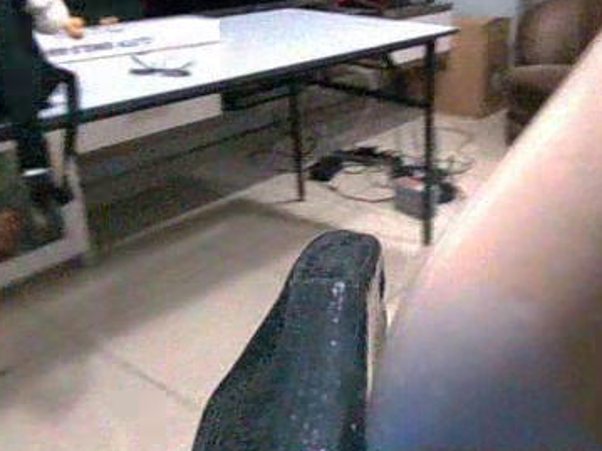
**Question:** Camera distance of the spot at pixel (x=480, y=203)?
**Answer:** About 7.2 cm.

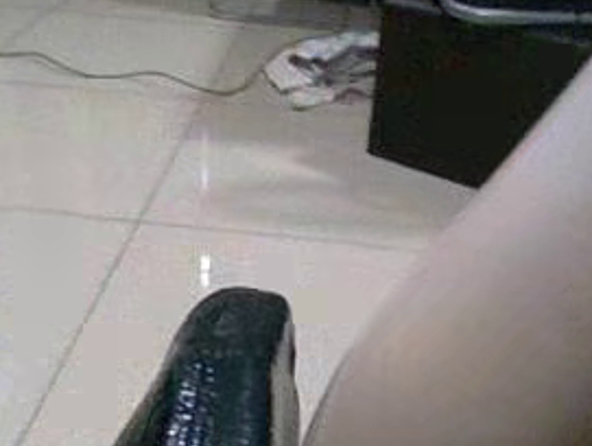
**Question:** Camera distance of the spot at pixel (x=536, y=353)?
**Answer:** About 7.1 cm.

